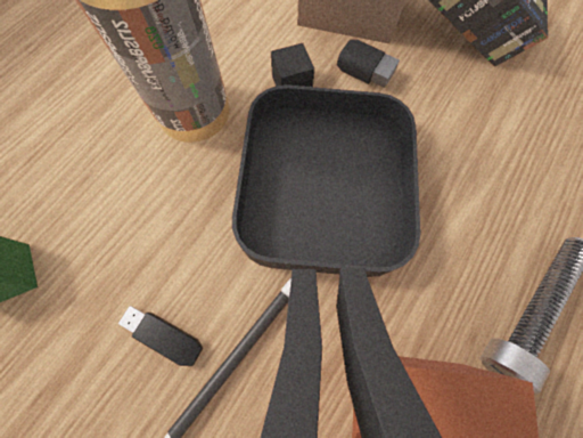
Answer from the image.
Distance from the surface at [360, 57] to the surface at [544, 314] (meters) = 0.217
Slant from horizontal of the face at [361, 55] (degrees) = 2
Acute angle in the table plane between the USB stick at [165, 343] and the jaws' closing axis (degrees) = 28
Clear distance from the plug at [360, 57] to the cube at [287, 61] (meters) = 0.027
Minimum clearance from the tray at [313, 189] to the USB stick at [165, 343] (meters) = 0.060
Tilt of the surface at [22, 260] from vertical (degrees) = 0
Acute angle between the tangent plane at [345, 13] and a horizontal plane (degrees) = 90
